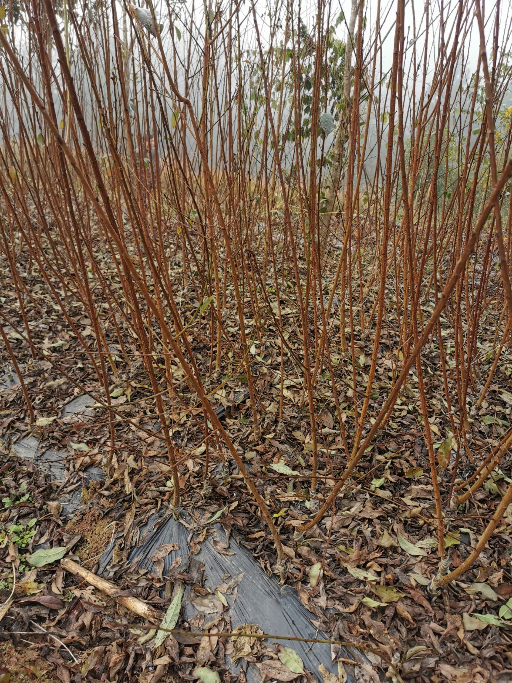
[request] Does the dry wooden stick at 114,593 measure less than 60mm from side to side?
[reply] yes
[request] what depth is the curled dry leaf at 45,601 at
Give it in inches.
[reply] 40.1in
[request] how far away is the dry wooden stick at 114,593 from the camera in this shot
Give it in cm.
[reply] 103.7cm
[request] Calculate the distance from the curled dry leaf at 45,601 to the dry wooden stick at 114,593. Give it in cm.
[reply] 14.5cm
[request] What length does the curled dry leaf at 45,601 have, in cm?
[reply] 9.4cm
